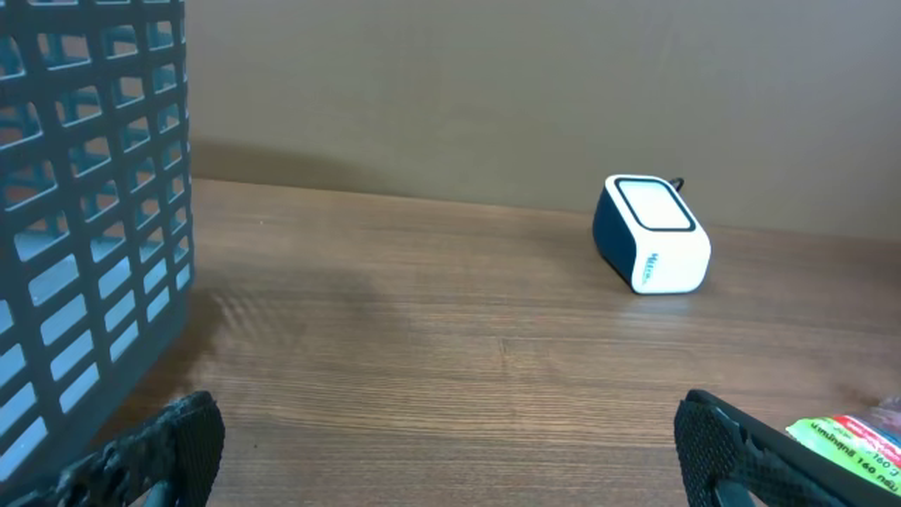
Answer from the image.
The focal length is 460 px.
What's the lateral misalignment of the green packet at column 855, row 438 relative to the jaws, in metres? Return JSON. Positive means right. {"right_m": 0.273}
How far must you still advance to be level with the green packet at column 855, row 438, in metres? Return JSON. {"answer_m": 0.151}
